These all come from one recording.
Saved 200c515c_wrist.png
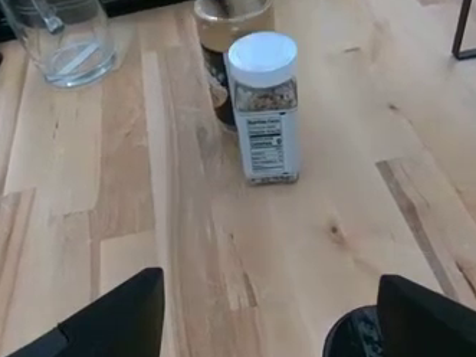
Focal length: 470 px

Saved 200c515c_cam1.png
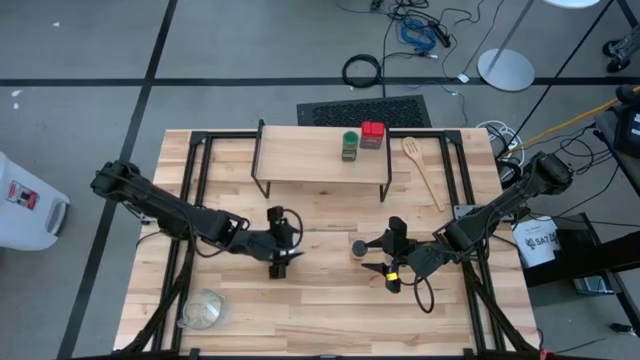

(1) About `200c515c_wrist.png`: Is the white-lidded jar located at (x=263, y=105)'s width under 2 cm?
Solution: no
